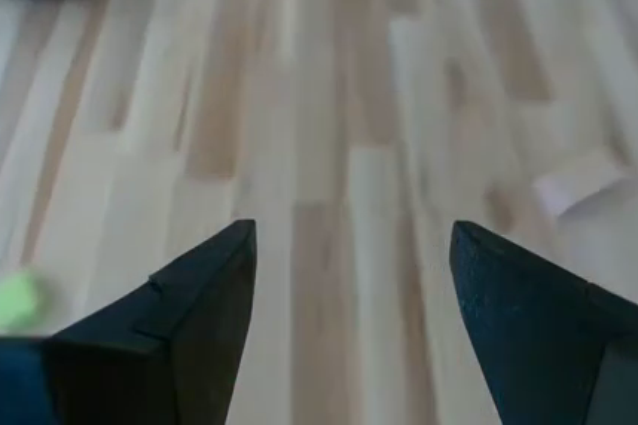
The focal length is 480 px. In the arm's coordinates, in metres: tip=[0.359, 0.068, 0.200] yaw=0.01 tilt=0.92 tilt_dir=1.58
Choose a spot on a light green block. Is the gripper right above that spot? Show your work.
Light green block: at (11, 305)
Where the gripper would land: (338, 386)
Error right in the picture ≈ -0.205 m
Error up in the picture ≈ 0.045 m
Picture right, in the arm's axes = (cos(yaw), sin(yaw)) = (cos(0.01), sin(0.01)) = (1.000, 0.010)
Picture up, in the arm's axes = (-sin(yaw), cos(yaw)) = (-0.010, 1.000)
Move = error right × picture right + error up × picture up = -0.205 × (1.000, 0.010) + 0.045 × (-0.010, 1.000) = (-0.205, 0.043) m
New position = tip + move = (0.359, 0.068) + (-0.205, 0.043) = (0.154, 0.111) m
Distance to move = √((-0.205)² + 0.043²) = 0.209 m
Lined up (within 0.02 m)? 0.209 ≥ 0.02, so no
